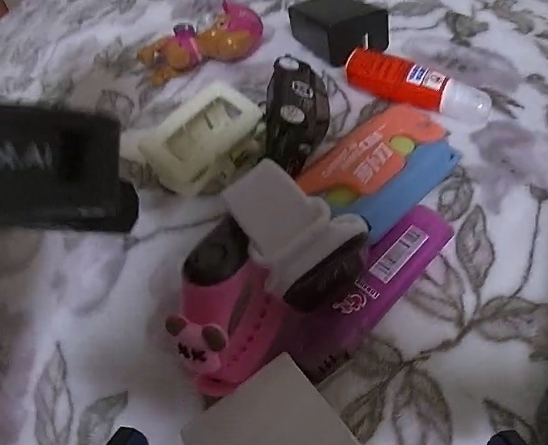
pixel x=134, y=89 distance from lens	0.262 meters.
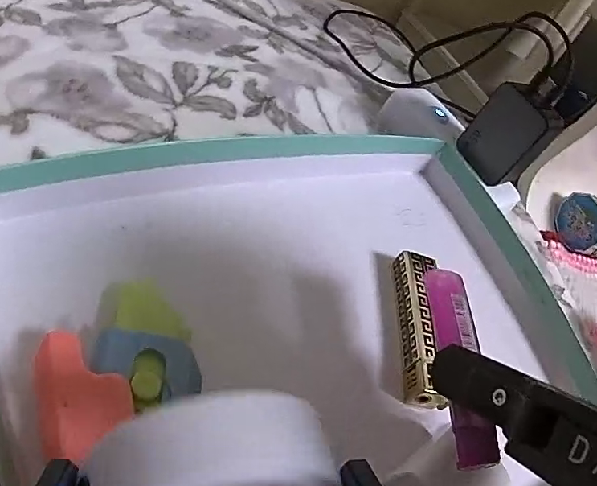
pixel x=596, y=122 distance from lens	0.341 meters.
